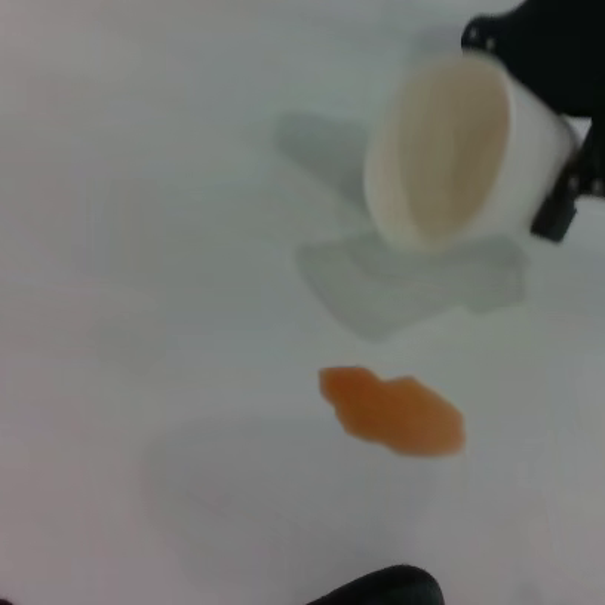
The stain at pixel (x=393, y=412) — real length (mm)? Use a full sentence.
Measured end to end, the stain at pixel (x=393, y=412) is approximately 57mm.

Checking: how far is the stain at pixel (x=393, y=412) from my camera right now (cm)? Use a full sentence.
The camera is separated from the stain at pixel (x=393, y=412) by 35.3cm.

